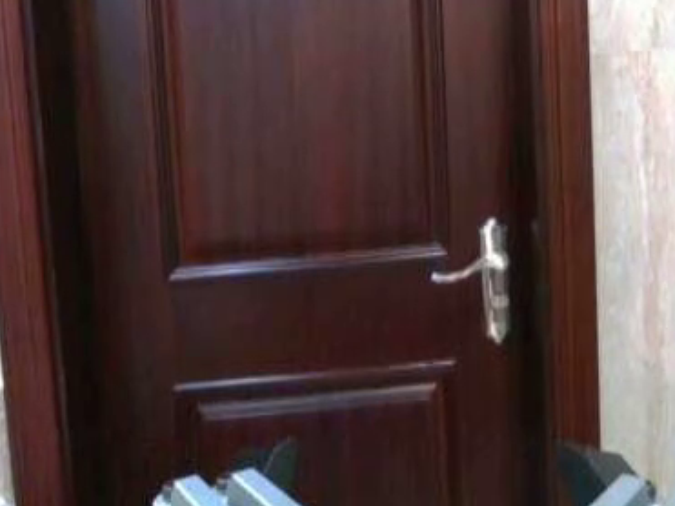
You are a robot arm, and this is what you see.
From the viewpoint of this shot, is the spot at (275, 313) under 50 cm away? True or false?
false

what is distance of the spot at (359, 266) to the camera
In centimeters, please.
91.8 cm, roughly.

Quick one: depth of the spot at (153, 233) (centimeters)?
It's about 94.0 cm away.

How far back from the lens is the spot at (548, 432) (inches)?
Roughly 31.9 in.

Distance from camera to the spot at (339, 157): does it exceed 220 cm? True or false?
false

